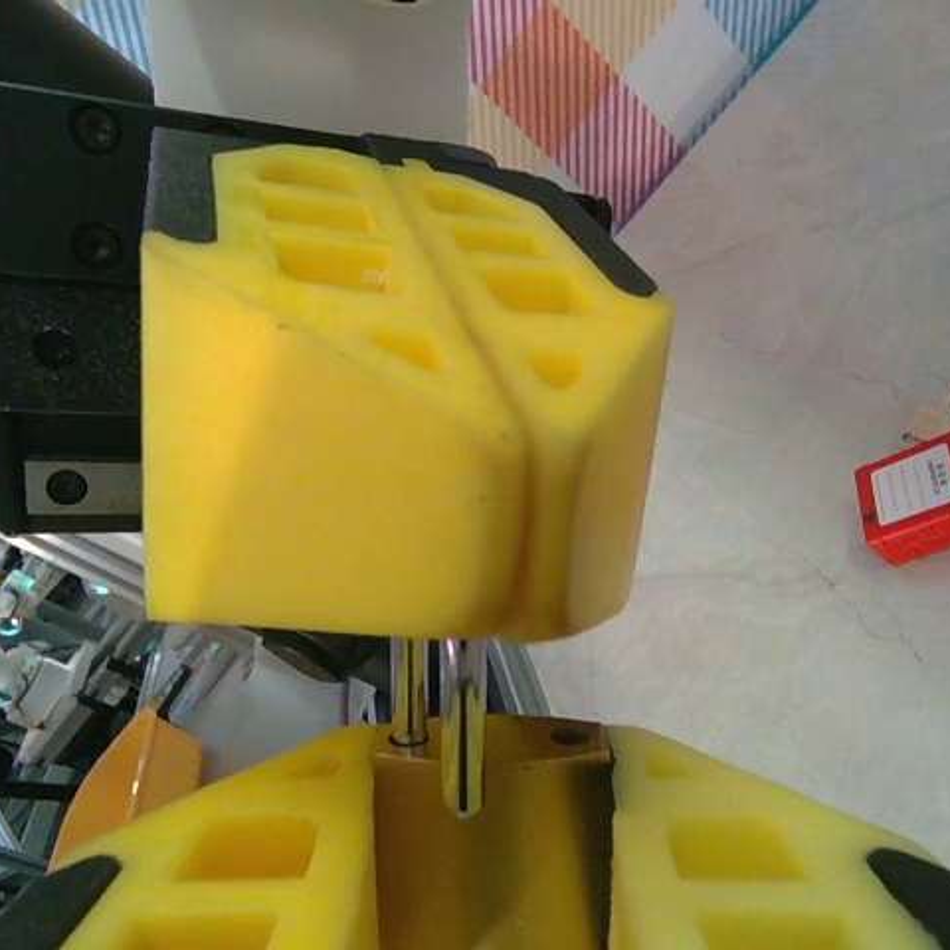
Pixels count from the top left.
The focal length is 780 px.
Q1. Nudging the red padlock sideways with fingers on its left side in the camera's view: toward the gripper or away from the gripper?
A1. away from the gripper

Q2. If I push the key located at (933, 420) from its right side, will it move toward the centre or away from the centre of the photo?
A2. toward the centre

Q3. From the camera's view, which side of the gripper, left or right, is opposite the side the red padlock is on?
A3. left

